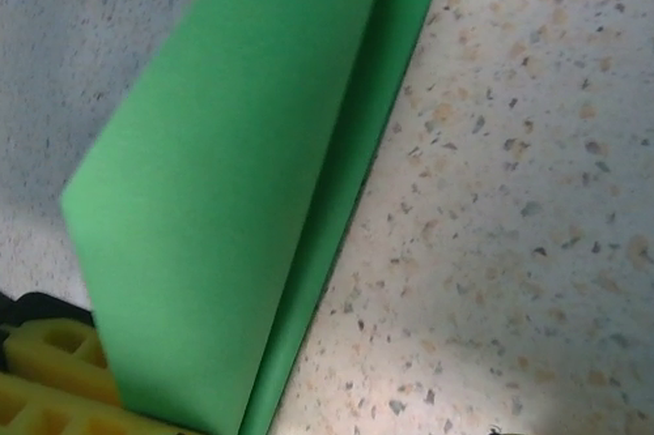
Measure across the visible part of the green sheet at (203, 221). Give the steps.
True size: about 6.1 cm
Opposite edges: (78, 172), (328, 270)
Size in the image = sqrt((328 - 78)^2 + (270 - 172)^2) = 269 px
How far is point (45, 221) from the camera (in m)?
0.269
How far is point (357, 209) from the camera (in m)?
0.126
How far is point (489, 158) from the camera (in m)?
0.102
